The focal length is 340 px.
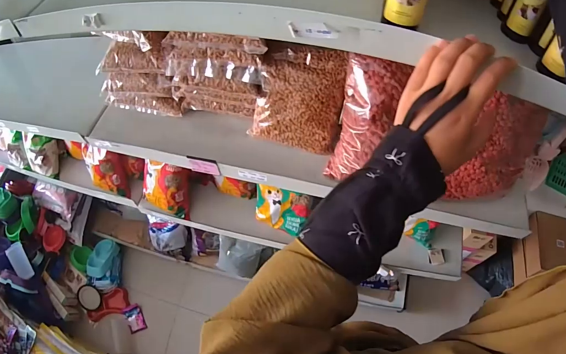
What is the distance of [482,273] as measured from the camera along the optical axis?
1249mm

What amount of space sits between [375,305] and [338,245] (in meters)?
1.07

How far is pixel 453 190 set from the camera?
1.618ft

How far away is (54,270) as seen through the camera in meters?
1.14

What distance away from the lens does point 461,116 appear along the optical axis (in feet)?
0.84

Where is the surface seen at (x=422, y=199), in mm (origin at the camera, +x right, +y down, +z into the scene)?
(120, 19, 277)

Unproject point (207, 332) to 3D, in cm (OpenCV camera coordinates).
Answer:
(-7.6, 14.3, 29.1)

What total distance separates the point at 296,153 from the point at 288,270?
0.30 meters

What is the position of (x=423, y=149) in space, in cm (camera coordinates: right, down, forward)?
(11.8, -2.5, 27.2)

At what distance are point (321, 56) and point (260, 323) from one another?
0.39 meters

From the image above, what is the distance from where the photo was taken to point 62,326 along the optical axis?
112.0 centimetres

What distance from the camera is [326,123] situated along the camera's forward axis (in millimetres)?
547

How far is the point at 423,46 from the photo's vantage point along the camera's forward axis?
0.27 metres

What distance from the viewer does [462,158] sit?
28.0 cm

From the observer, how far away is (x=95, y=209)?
137.4cm
